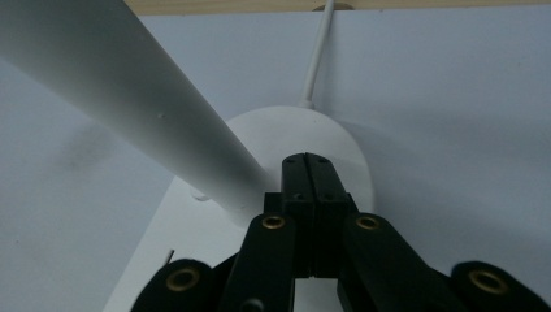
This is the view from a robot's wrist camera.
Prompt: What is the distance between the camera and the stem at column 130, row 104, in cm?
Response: Around 5.7 centimetres

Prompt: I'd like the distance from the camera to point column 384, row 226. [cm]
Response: Around 7.0 centimetres

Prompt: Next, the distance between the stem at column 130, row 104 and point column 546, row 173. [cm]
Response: Around 15.3 centimetres

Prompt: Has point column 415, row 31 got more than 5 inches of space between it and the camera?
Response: Yep

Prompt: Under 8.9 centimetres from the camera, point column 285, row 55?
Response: Nope

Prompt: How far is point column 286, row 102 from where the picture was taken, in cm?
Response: Around 17.9 centimetres

